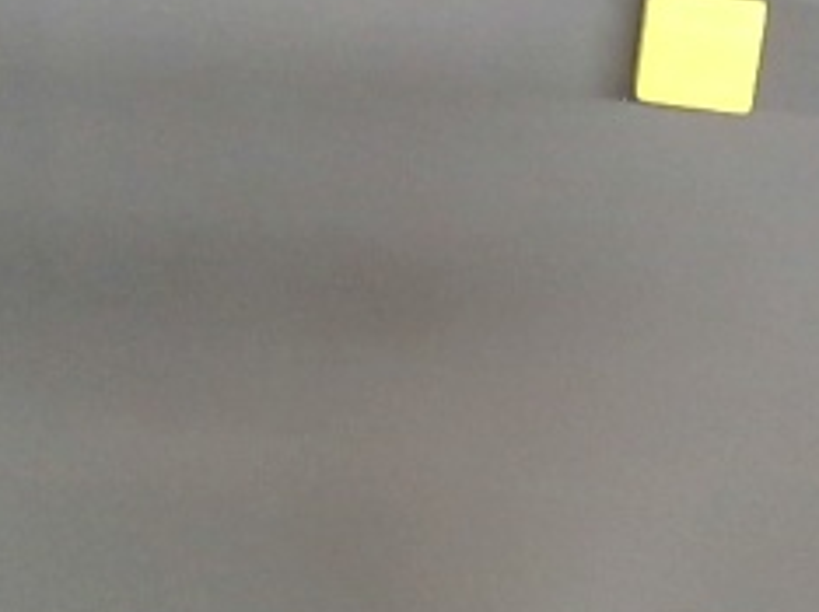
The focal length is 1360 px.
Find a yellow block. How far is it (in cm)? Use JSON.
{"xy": [698, 29], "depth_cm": 57.0}
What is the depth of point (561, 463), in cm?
66.1
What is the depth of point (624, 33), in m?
0.618
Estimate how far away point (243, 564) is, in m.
0.675
